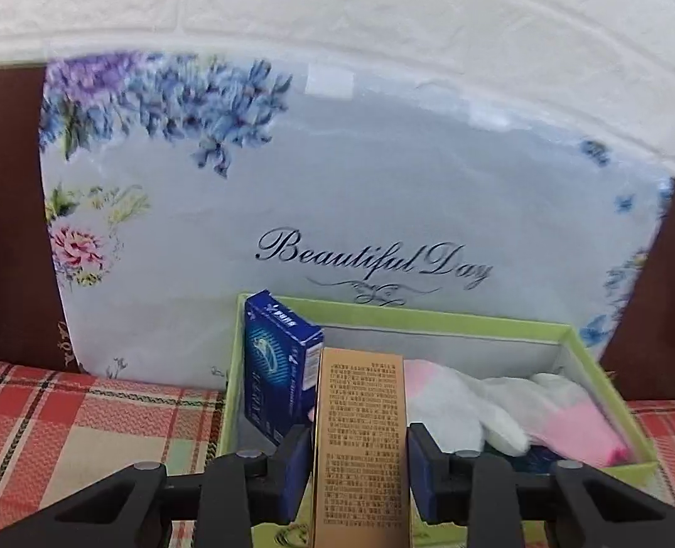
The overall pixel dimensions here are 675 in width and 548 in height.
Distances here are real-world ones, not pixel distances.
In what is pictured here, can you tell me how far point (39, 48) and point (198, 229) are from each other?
0.613 ft

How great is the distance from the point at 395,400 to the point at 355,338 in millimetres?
210

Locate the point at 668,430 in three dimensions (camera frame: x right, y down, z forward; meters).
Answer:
(0.356, 0.160, 0.387)

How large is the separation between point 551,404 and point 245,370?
223mm

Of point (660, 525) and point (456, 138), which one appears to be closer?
point (660, 525)

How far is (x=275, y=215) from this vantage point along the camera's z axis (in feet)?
1.017

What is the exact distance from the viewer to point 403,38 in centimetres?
28.3

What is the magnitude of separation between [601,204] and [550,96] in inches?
3.72

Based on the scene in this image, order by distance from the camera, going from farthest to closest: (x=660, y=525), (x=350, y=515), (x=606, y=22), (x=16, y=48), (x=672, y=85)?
(x=672, y=85) → (x=606, y=22) → (x=16, y=48) → (x=350, y=515) → (x=660, y=525)

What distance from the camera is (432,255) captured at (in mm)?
335

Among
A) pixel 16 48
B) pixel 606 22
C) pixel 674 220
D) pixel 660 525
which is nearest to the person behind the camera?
pixel 660 525

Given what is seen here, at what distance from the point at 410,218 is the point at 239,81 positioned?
14.8 centimetres

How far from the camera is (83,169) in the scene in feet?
0.903

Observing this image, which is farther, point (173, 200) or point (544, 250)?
point (544, 250)

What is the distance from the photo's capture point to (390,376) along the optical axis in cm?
15.2

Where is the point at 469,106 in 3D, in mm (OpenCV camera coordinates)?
(86, -114, 290)

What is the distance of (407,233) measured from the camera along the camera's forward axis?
0.325 m

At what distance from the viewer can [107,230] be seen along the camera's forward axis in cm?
29.8

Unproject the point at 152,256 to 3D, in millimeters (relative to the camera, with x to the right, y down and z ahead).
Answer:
(-131, -14, 313)

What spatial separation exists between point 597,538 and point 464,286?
301 mm

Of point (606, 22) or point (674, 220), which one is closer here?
point (606, 22)

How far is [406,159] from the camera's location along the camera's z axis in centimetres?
30.0

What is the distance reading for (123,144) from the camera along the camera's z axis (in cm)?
27.4
